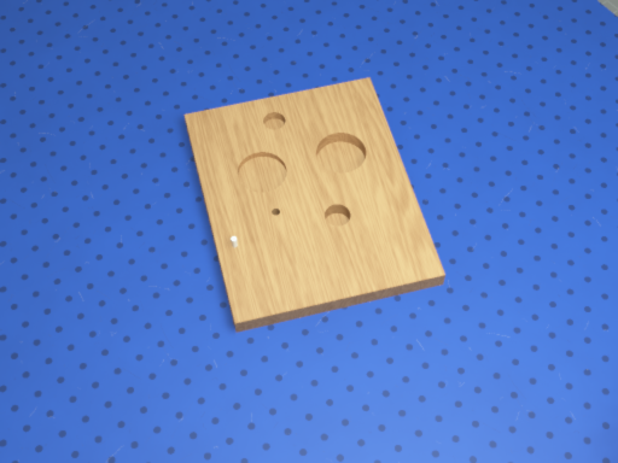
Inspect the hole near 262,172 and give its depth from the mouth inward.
0.2 inches
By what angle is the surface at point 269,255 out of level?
0 deg
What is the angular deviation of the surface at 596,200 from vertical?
90 deg
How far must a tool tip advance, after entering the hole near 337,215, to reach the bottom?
0.5 inches
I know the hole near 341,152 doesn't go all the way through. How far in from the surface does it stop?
0.5 inches
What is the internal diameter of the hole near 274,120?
0.7 inches
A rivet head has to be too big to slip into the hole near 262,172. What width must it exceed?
1.5 inches
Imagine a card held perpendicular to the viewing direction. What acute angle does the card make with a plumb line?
58 deg
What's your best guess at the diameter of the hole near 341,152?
1.5 inches
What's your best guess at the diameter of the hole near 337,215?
0.8 inches
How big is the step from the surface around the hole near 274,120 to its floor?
0.3 inches
